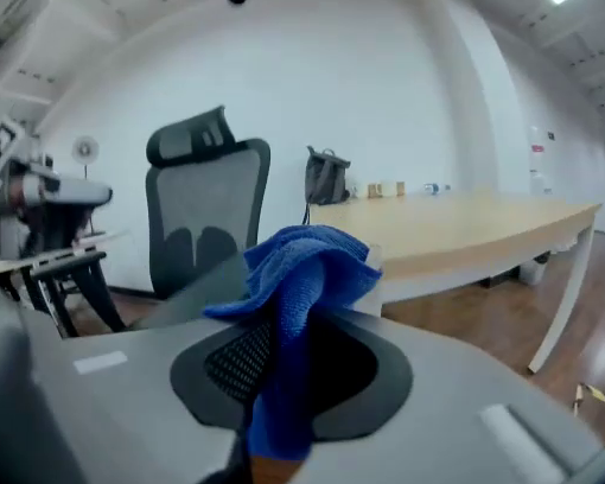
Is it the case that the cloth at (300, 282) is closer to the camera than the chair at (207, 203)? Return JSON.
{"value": true}

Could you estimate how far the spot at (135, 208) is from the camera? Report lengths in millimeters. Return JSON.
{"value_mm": 1086}

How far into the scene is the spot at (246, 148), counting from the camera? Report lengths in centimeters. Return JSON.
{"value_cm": 44.9}

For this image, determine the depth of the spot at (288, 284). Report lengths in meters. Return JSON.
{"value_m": 0.098}

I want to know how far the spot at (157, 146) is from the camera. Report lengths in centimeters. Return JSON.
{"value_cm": 43.8}

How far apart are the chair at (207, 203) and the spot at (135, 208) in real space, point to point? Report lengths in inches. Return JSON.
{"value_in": 47.0}

